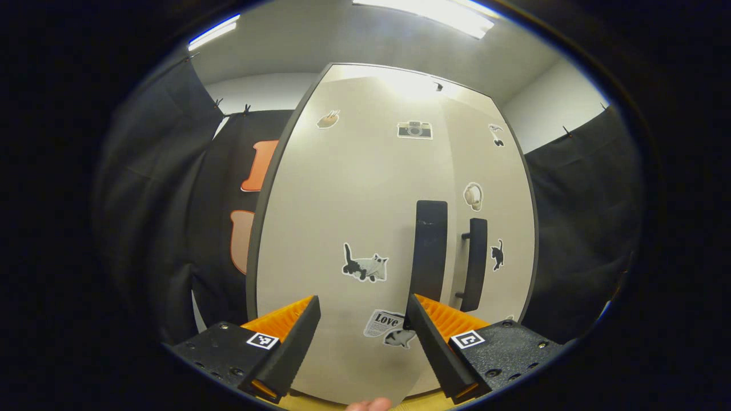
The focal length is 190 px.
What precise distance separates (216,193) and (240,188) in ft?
0.434

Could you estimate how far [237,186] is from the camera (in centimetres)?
68.8

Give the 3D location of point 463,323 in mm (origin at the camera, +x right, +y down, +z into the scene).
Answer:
(63, 83, 80)

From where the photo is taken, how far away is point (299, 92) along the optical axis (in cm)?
100.5

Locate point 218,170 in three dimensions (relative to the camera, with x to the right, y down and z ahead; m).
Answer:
(-0.707, -0.204, 0.662)

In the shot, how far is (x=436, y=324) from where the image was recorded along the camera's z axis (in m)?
0.088

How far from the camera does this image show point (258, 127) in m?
0.786

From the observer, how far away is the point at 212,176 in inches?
25.35

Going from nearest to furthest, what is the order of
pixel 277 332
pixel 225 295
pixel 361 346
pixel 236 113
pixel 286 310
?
1. pixel 277 332
2. pixel 286 310
3. pixel 361 346
4. pixel 225 295
5. pixel 236 113

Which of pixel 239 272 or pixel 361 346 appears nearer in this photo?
pixel 361 346

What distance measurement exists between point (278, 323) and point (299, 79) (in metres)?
1.708

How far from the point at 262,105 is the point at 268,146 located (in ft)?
1.452

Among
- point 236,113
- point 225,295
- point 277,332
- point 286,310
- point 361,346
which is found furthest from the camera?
point 236,113

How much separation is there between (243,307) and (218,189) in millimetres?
636

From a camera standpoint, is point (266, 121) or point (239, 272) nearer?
point (239, 272)

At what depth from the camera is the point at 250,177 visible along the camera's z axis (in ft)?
2.337

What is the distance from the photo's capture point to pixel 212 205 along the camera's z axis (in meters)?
0.624

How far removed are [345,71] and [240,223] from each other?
0.759m

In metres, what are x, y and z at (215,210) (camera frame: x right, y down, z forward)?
(-0.678, 0.013, 0.628)

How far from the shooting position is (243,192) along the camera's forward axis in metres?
0.690

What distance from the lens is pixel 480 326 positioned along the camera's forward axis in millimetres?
70

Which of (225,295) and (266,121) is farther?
(266,121)

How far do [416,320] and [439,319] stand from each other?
25 mm
